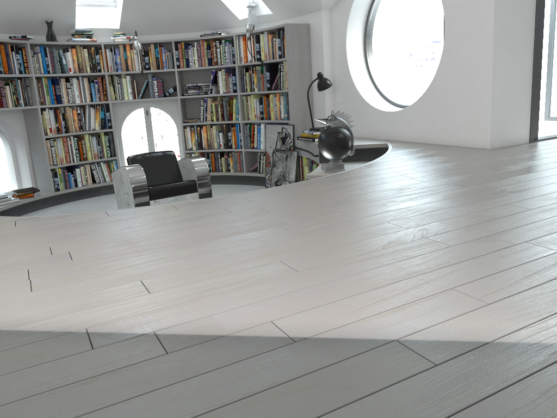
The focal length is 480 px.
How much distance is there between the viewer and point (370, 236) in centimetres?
196

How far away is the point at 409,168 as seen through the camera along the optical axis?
3.42 metres

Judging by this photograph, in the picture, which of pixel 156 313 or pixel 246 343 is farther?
pixel 156 313

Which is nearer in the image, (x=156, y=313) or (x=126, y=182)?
(x=156, y=313)

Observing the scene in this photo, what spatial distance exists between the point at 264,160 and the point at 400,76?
18.4 meters

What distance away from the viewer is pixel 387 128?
5.15 meters

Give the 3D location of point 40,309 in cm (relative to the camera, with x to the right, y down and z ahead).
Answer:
(-72, 35, 146)

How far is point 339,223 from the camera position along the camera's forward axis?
218 cm

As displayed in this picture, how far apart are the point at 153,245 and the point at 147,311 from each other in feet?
2.12

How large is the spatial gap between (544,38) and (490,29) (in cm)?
355

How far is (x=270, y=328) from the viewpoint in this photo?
1.26 m

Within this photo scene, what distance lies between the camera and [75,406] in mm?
990

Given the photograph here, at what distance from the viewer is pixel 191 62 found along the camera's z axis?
669 centimetres

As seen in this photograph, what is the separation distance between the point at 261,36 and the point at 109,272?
16.4 ft

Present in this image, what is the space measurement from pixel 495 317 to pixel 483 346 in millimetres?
164

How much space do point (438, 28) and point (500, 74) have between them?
30.3m

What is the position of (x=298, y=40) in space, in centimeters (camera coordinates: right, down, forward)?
(24, -187, 586)

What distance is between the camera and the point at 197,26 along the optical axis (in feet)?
22.3

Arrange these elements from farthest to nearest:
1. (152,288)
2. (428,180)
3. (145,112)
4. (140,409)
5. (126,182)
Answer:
(145,112) > (126,182) > (428,180) > (152,288) > (140,409)

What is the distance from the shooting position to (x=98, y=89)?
21.4 feet

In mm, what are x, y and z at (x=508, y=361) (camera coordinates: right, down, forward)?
(502, 363, 1051)

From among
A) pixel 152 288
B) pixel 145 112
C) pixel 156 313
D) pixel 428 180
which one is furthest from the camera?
pixel 145 112

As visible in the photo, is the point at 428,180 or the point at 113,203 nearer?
the point at 428,180
